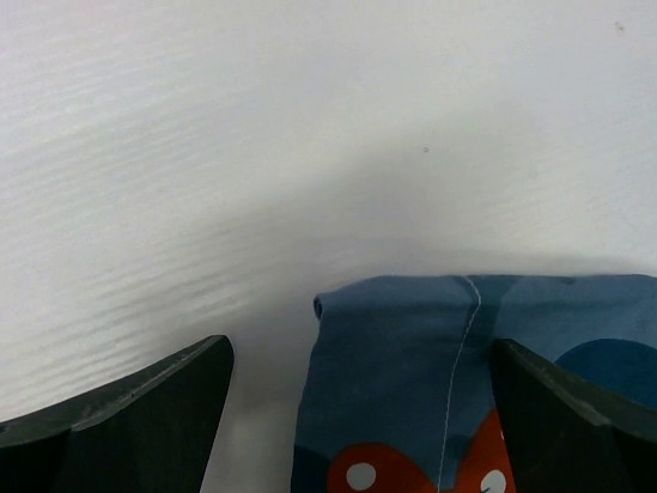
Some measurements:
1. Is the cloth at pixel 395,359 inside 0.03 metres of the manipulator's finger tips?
Yes
